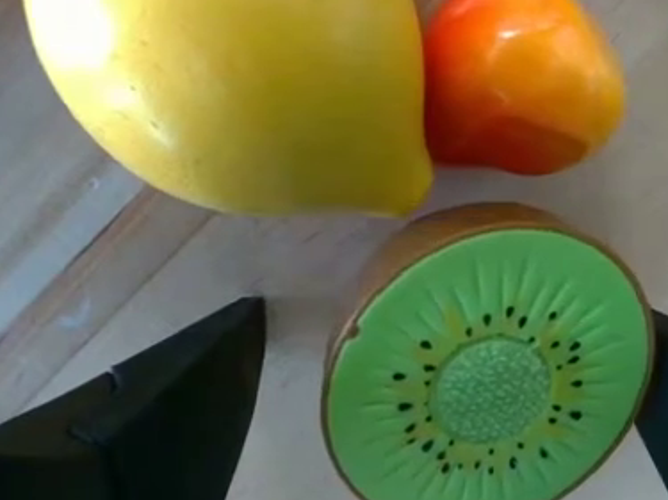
Q: If the arm carries something sideways from the yellow lemon at x=227, y=56 to the small orange-red fruit at x=522, y=68, which direction does it move across the picture, left or right?
(1) left
(2) right
A: 2
Q: From the camera's view, to catch the yellow lemon at x=227, y=56 before it topples sideways into the small orange-red fruit at x=522, y=68, put the support on its right or left side?
(1) left
(2) right
A: 2
